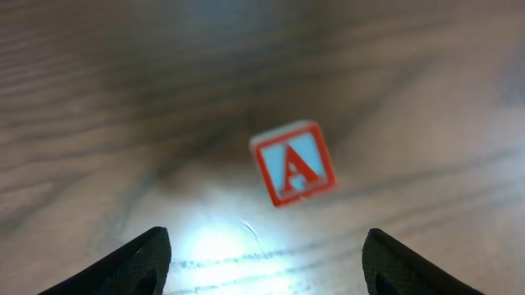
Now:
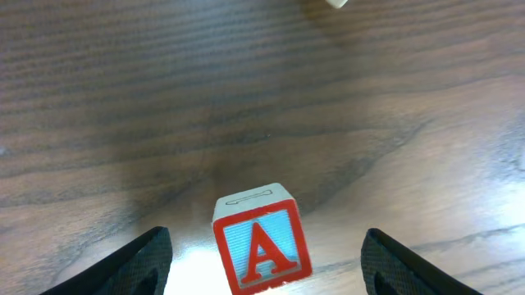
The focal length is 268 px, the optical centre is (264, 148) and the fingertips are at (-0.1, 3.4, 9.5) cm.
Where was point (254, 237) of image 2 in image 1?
[287, 157]
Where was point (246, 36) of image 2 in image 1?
out of view
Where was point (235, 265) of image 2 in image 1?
[273, 179]
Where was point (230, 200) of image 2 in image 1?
[262, 134]
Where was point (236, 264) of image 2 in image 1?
[274, 178]
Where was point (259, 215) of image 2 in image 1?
[290, 138]
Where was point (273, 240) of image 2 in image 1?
[303, 159]
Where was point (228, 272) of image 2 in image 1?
[268, 185]
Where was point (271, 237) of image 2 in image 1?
[301, 156]
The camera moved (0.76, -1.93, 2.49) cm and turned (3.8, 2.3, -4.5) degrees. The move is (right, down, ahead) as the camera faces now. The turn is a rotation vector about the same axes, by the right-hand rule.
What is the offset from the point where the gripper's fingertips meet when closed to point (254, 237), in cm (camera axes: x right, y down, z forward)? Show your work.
In image 1: (287, 157)
Lens distortion: small
Corrected for the turn = (287, 157) rotated by (-3.8, -2.3, 4.5) degrees = (275, 176)
Shift in y = 176 - 237 = -61 px
Pixels from centre = 176 - 148 = 28 px
Depth = (focal length × move down - pixels from centre × move ahead) / shift = (268 × (-1.93) - 28 × 2.49) / (-61) = (-517.24 - 69.72) / (-61) = -586.96 / (-61) = 9.6 cm
Right of the camera = (x - centre x) × depth / focal length = (254 - 264) × 9.6 / 268 = -0.4 cm
Down from the camera = (y - centre y) × depth / focal length = (237 - 148) × 9.6 / 268 = 3.2 cm
Offset = (right, down, depth) - fingertips = (-0.4, 3.2, 9.6) - (-0.1, 3.4, 9.5) = (-0.3, -0.2, 0.1) cm
Between the fingers? yes
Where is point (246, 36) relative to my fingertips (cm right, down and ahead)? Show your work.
In image 1: out of view, so can't triangulate
Depth by eye ≈ 11.7 cm
Right of the camera = (x - centre x) × depth / focal length = (246 - 264) × 11.7 / 268 = -0.8 cm
Down from the camera = (y - centre y) × depth / focal length = (36 - 148) × 11.7 / 268 = -4.9 cm
Offset = (right, down, depth) - fingertips = (-0.8, -4.9, 11.7) - (-0.1, 3.4, 9.5) = (-0.7, -8.3, 2.2) cm
Between the fingers? no
